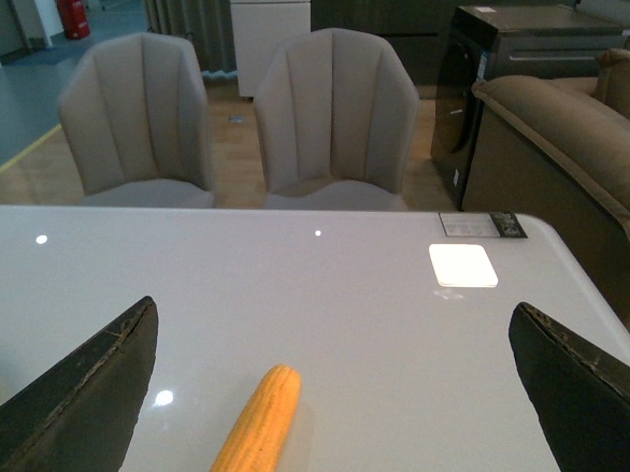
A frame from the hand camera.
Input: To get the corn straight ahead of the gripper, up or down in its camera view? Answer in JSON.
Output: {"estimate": "down"}
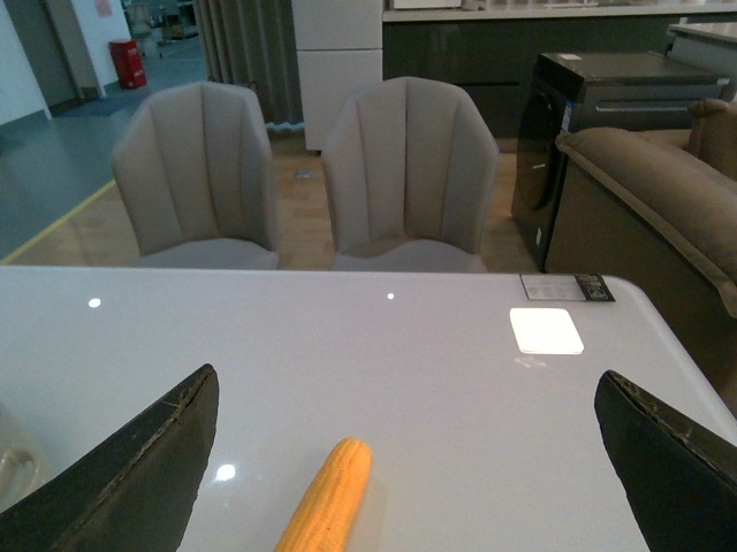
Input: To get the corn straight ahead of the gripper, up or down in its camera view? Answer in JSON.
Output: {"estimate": "down"}
